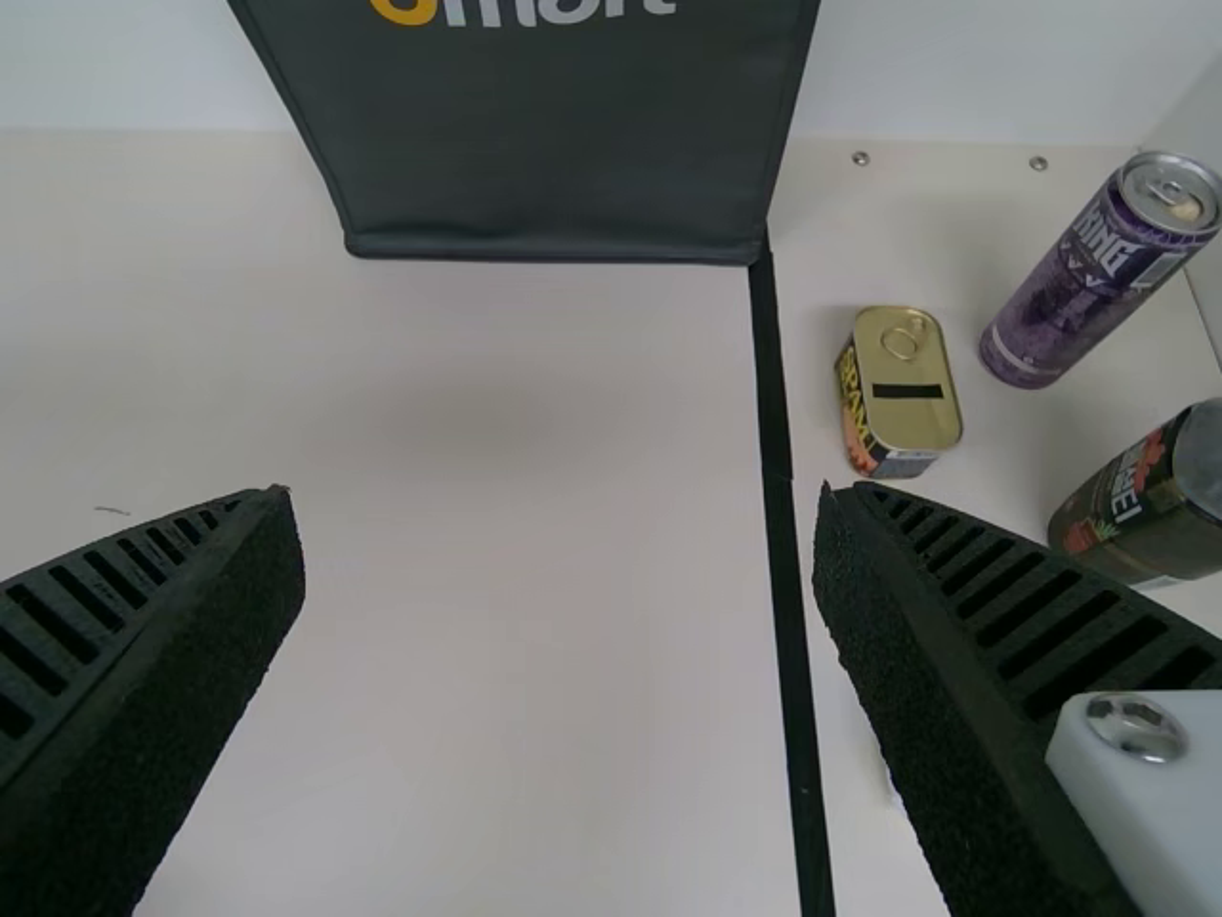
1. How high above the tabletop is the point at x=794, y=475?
0.0 centimetres
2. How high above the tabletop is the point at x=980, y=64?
6.8 centimetres
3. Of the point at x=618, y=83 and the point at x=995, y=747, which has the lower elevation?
the point at x=618, y=83
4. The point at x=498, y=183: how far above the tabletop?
7.0 centimetres
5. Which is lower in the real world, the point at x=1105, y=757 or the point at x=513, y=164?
the point at x=513, y=164
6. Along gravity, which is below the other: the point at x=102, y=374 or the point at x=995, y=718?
the point at x=102, y=374
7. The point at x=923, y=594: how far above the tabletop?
35.0 centimetres
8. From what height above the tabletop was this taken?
43.3 centimetres
